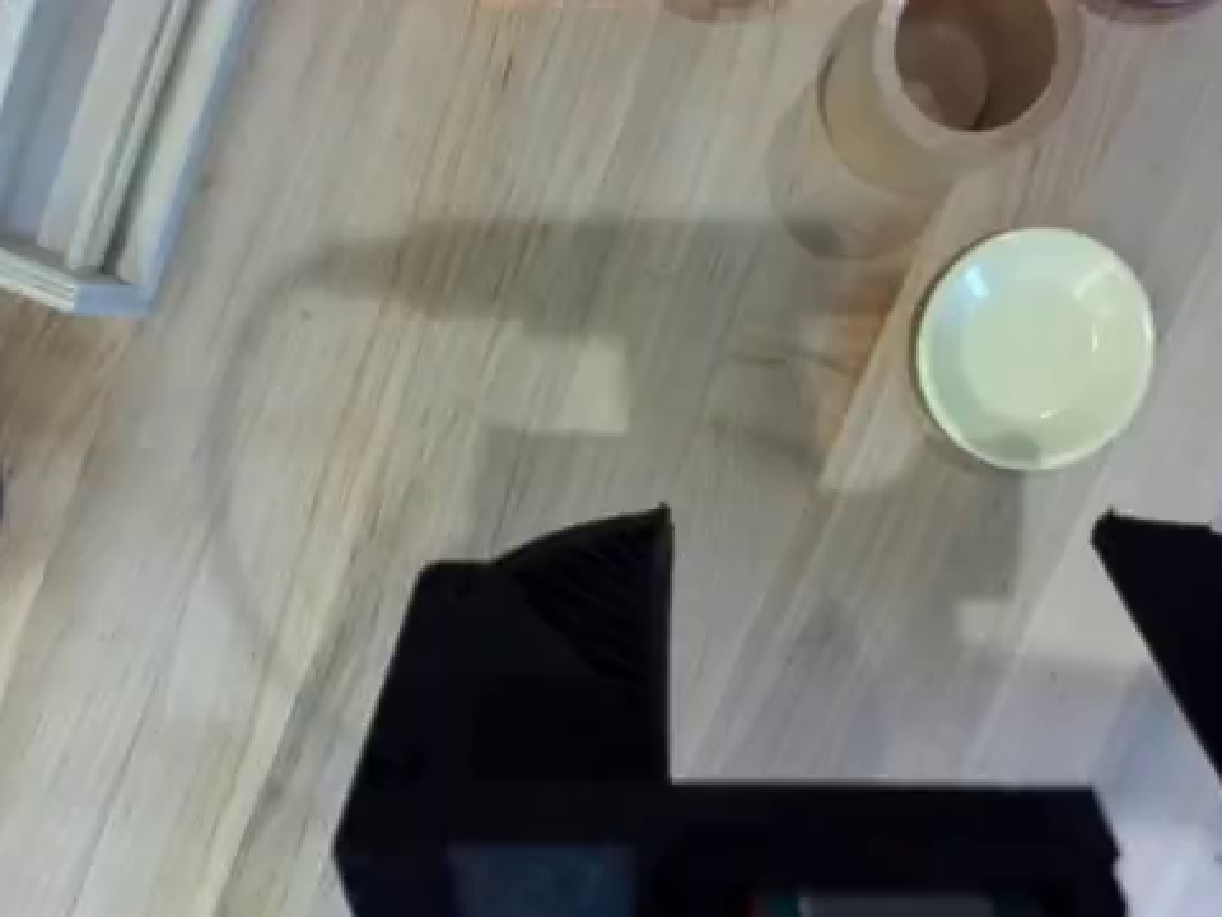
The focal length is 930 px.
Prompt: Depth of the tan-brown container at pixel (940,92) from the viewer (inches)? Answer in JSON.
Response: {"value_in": 11.8}

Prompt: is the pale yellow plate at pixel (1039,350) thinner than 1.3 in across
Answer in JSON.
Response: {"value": false}

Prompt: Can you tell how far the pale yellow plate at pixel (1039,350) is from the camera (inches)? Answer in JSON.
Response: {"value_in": 12.3}

